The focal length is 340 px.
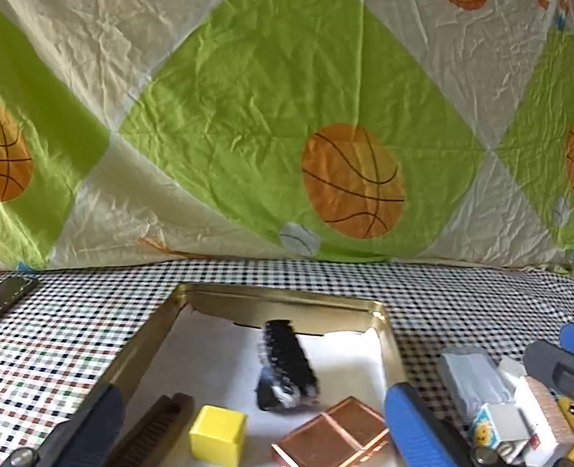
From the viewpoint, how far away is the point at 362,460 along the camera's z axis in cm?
16.9

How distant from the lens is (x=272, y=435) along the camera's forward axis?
19.5 centimetres

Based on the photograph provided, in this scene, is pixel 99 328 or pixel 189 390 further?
pixel 99 328

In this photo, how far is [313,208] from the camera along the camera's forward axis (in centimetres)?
45.0

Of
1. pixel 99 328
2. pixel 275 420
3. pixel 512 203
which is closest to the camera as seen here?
pixel 275 420

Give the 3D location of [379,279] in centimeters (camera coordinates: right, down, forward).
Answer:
(13.5, 6.3, 46.6)

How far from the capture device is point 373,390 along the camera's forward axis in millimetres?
244

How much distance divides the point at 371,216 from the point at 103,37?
437 mm

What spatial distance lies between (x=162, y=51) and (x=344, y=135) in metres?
0.26

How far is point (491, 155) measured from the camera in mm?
466

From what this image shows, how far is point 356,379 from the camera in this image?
0.844 feet

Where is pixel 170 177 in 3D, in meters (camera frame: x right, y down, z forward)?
(-0.151, -0.078, 0.419)

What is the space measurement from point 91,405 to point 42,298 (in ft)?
1.24

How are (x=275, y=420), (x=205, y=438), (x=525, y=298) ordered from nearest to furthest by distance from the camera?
(x=205, y=438) < (x=275, y=420) < (x=525, y=298)

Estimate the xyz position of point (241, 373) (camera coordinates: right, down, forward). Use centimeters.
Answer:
(-3.7, 11.4, 25.4)

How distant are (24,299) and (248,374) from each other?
0.33 m

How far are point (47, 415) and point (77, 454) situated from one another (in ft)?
0.65

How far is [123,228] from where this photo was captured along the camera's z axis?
429mm

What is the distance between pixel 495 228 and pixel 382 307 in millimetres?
367

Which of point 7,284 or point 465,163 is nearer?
point 7,284

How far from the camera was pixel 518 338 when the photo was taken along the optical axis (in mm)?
334

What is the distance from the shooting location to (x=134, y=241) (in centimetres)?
44.0

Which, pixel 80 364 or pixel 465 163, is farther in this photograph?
pixel 465 163
